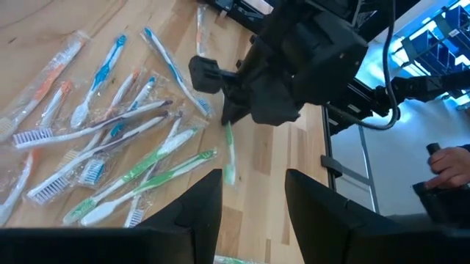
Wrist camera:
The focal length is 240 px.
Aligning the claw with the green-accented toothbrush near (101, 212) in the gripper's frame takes 155 mm left and 110 mm down.
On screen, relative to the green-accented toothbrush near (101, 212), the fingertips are higher.
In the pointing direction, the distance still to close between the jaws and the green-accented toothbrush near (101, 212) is 112 mm.
